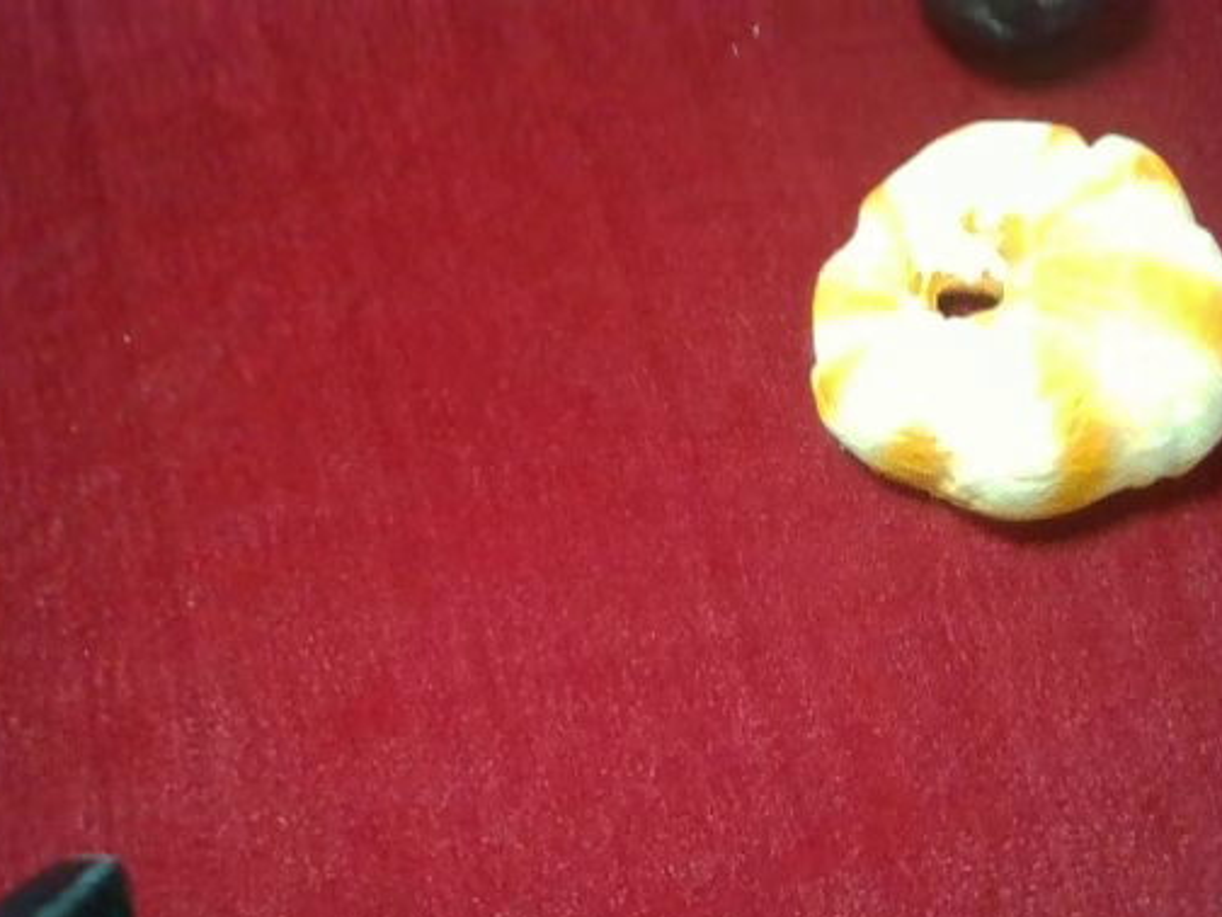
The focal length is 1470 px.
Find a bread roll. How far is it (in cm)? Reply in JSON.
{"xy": [1031, 319], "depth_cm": 35.2}
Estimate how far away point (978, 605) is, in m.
0.372
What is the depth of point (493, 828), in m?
0.360
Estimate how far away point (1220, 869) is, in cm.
34.9
